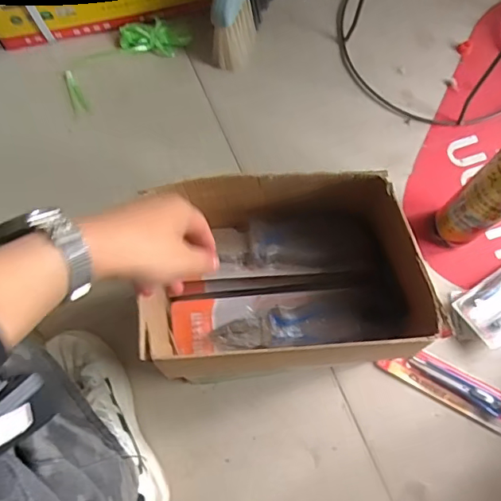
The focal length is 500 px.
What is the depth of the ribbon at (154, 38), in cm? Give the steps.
Endpoints: (118, 32), (190, 41)
Actual size ~ 11.7 cm
Size in the image = sqrt((190 - 118)**2 + (41 - 32)**2) = 73 px
Distance from the camera = focal length * actual size / size in the image = 500 * 11.7 / 73 = 80.1 cm
